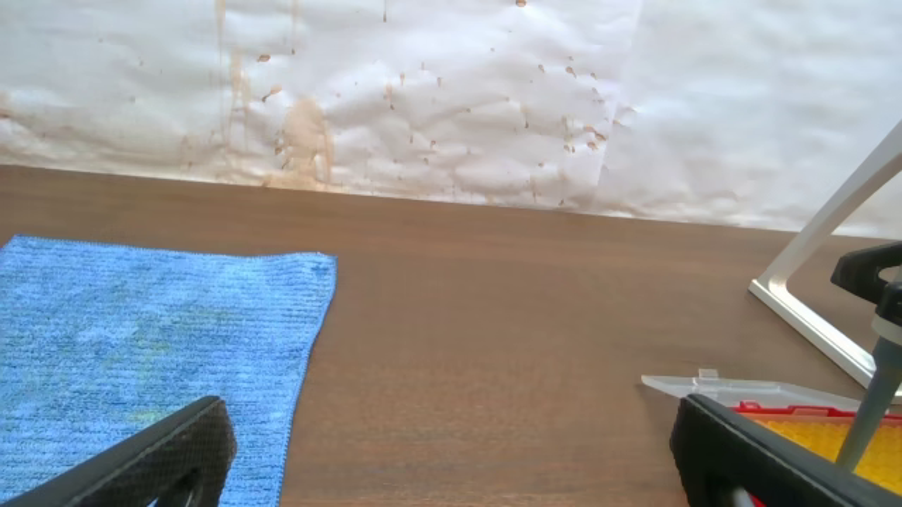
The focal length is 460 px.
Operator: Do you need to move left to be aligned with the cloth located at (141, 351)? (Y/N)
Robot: Y
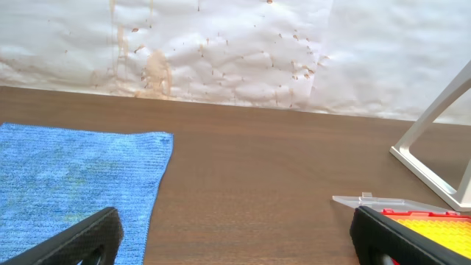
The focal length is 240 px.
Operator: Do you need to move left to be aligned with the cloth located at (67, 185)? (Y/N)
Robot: Y
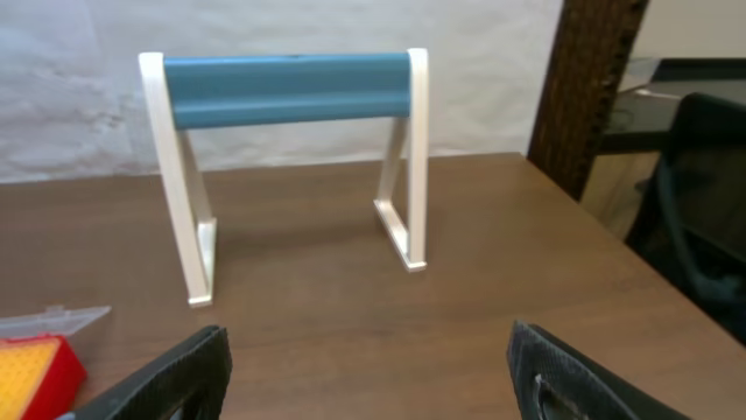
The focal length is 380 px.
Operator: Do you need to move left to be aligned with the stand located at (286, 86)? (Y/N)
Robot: Y
